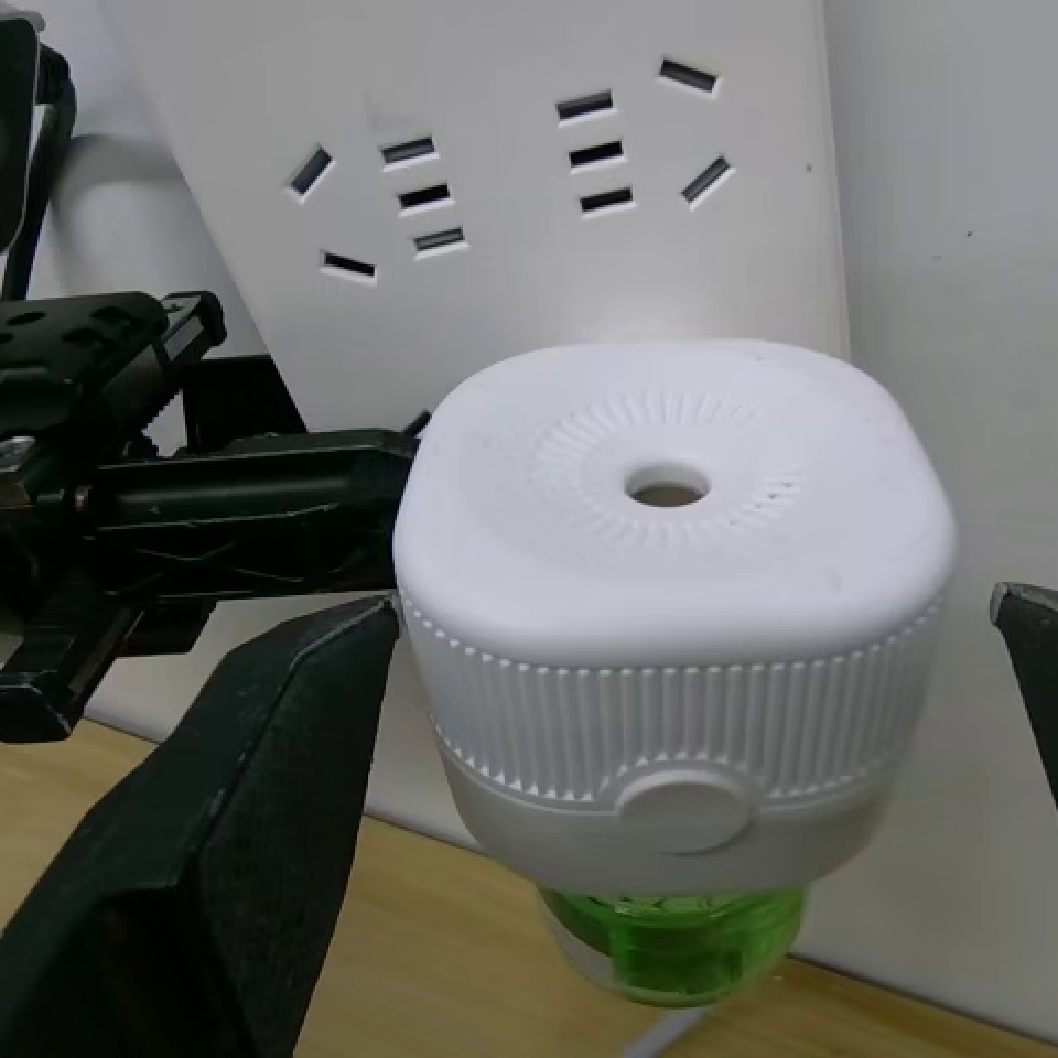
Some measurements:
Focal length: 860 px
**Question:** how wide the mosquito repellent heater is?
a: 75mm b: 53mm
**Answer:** b: 53mm

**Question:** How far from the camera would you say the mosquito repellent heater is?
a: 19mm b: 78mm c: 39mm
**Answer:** b: 78mm

